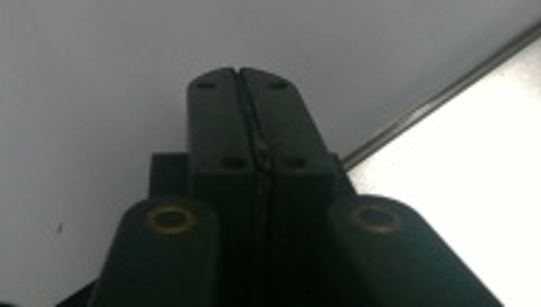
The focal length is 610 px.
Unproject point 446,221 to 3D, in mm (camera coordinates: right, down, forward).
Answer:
(33, 12, 125)

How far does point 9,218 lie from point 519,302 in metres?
0.096

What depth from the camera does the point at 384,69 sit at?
13.0cm

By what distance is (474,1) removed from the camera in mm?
137

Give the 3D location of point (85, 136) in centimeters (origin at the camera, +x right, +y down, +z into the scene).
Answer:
(-3.6, -0.3, 11.7)

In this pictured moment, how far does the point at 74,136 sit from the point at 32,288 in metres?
0.029

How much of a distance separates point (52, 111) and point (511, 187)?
0.299ft

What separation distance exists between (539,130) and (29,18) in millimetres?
107

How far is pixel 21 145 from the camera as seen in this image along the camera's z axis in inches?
4.51

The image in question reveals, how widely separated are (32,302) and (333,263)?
0.209ft

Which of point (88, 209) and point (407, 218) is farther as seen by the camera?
point (88, 209)

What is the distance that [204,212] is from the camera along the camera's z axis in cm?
7.1

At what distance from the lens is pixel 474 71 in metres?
0.133

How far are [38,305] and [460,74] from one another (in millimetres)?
95

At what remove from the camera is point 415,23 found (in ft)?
0.437

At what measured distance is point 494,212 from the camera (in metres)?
0.126

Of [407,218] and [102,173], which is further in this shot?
[102,173]

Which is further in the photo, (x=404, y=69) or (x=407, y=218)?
(x=404, y=69)

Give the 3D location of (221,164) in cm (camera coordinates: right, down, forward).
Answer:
(-0.6, 0.1, 7.6)

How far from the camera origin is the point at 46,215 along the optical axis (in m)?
0.112

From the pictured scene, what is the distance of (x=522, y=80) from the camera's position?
0.440 ft
